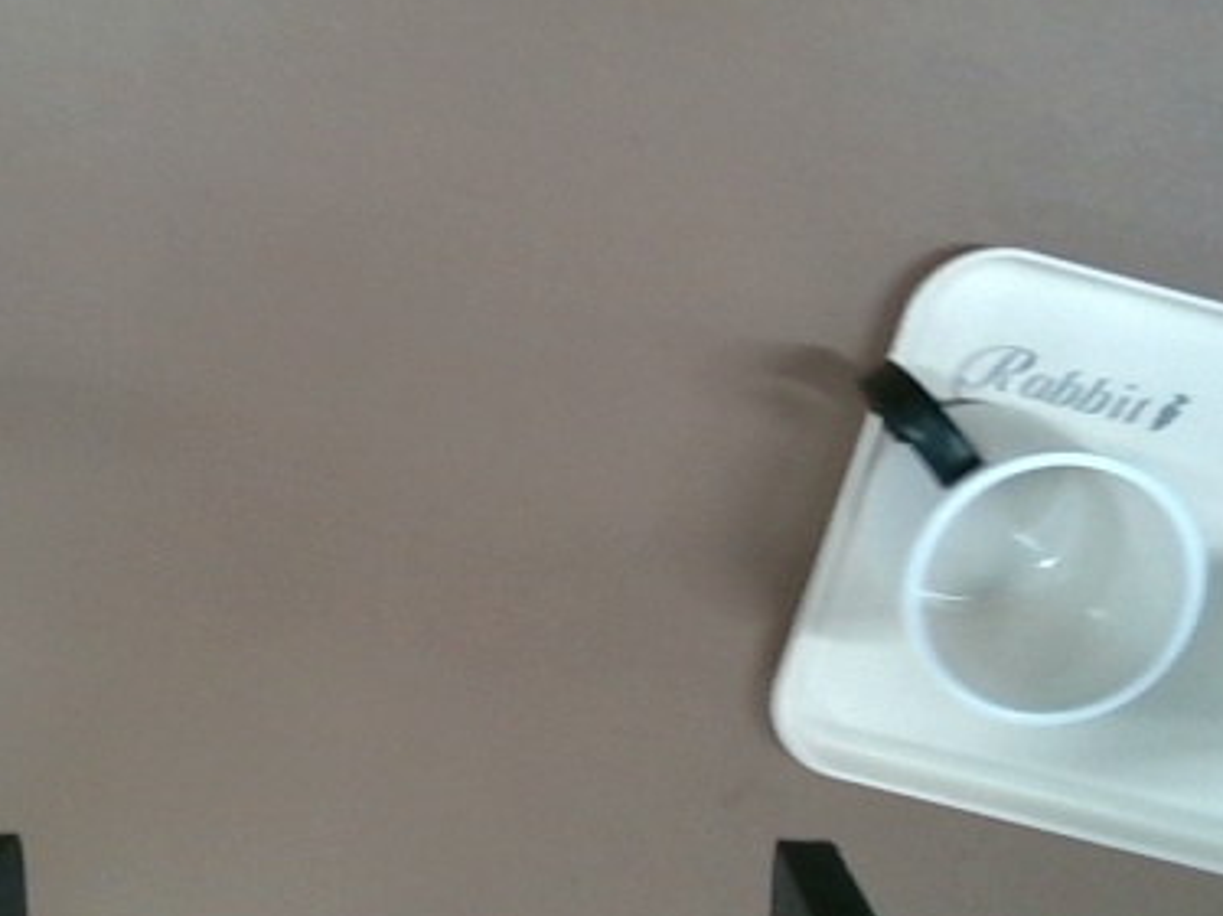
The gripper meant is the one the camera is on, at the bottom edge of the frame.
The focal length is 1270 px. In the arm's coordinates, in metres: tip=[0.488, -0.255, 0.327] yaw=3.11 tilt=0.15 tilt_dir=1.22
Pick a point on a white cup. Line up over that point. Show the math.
White cup: pixel (1058, 565)
Where the gripper would land: (491, 392)
Error right in the image ≈ 0.220 m
Error up in the image ≈ -0.070 m
Image right, in the arm's axes = (cos(yaw), sin(yaw)) = (cos(3.11), sin(3.11)) = (-1.000, 0.032)
Image up, in the arm's axes = (-sin(yaw), cos(yaw)) = (-0.032, -1.000)
Move = error right * image right + error up * image up = 0.220 * (-1.000, 0.032) + (-0.070) * (-0.032, -1.000) = (-0.218, 0.077) m
Target = tip + move = (0.488, -0.255) + (-0.218, 0.077) = (0.270, -0.178) m
Length of the move = sqrt((-0.218)^2 + 0.077^2) = 0.231 m
Lined up before moving (within 0.02 m)? 0.231 >= 0.02, so no
